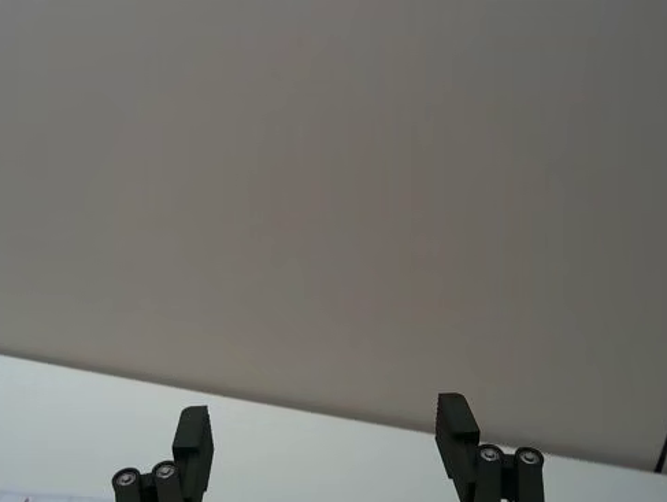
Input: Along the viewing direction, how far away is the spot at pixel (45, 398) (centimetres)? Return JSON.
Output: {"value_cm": 42.8}
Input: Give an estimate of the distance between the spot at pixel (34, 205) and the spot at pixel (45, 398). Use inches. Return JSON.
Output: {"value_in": 6.3}
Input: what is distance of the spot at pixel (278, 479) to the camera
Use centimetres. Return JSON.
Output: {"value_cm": 38.3}
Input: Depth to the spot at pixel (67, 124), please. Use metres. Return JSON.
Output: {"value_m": 0.409}
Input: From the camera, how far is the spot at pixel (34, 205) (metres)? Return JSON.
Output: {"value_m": 0.435}
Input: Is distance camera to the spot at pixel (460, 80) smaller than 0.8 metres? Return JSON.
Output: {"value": true}
